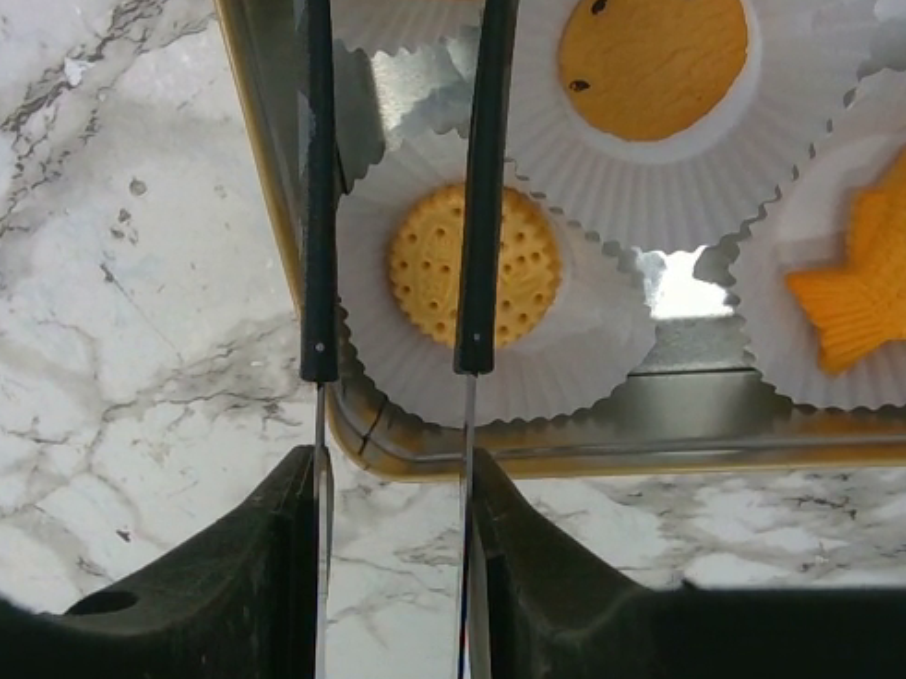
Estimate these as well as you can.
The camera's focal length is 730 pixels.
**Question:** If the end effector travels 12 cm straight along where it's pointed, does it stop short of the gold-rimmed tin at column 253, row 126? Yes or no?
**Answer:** No

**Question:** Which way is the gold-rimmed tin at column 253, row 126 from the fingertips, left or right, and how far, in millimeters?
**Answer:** Left by 31 mm

